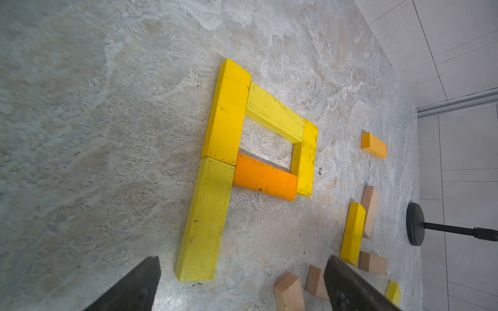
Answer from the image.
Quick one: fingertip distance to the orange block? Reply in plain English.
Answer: The distance from the fingertips to the orange block is 8.7 cm.
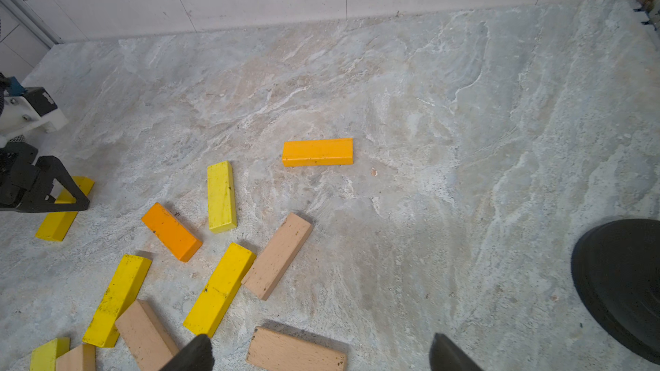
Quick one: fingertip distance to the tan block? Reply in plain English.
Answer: The distance from the fingertips to the tan block is 14.9 cm.
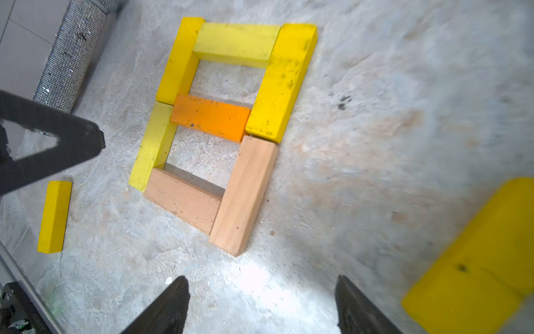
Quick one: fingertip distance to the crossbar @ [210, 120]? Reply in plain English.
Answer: The distance from the fingertips to the crossbar @ [210, 120] is 13.6 cm.
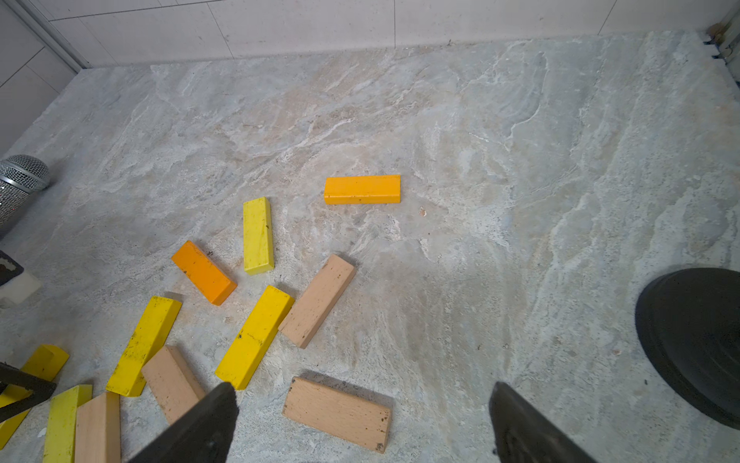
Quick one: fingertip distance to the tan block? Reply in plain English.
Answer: The distance from the fingertips to the tan block is 14.5 cm.
